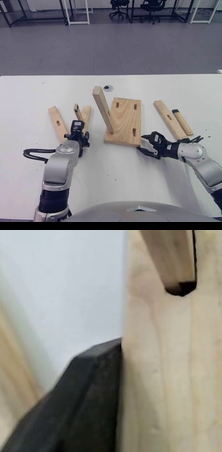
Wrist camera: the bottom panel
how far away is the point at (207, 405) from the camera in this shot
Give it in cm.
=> roughly 7.1 cm
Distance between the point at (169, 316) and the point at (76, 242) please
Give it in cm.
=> roughly 7.2 cm
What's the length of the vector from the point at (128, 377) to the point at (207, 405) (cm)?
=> roughly 2.6 cm
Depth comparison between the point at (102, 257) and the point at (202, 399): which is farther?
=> the point at (102, 257)
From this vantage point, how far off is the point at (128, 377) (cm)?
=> roughly 8.4 cm
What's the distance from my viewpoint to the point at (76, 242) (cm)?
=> roughly 13.1 cm
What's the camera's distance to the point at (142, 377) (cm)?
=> roughly 8.2 cm
